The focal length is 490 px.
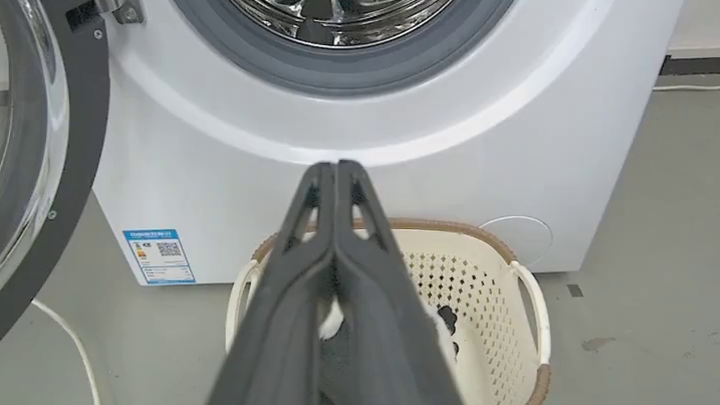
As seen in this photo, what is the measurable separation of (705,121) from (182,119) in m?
0.986

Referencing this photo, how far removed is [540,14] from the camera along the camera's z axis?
0.441 metres

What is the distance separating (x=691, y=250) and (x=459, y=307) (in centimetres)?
38.7

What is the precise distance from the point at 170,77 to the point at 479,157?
13.14 inches

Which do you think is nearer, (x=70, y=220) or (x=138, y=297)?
(x=70, y=220)

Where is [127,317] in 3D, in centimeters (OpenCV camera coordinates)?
(-32.3, 15.8, 68.8)

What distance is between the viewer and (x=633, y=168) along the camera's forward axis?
34.19 inches

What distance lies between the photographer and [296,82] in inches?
19.23

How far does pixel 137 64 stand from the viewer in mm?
461

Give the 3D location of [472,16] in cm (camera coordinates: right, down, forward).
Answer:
(10.4, -17.2, 44.1)

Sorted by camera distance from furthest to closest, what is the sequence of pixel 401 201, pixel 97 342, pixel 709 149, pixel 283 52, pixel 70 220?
pixel 709 149 → pixel 97 342 → pixel 401 201 → pixel 283 52 → pixel 70 220

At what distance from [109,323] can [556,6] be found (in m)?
0.675

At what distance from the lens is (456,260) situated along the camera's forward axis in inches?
23.82

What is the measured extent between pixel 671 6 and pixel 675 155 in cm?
56.8

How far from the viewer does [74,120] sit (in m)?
0.387

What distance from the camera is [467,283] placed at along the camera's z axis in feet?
2.008

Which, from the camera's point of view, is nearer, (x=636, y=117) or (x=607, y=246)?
(x=636, y=117)

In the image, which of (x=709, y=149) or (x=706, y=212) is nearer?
(x=706, y=212)

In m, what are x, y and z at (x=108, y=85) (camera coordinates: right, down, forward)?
(-0.224, -0.103, 0.421)

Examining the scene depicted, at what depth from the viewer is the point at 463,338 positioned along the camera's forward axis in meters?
0.626

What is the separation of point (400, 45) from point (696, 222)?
60.4 cm

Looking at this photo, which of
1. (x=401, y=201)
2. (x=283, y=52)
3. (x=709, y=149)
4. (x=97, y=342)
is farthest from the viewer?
(x=709, y=149)

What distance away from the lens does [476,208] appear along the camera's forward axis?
58.9 centimetres
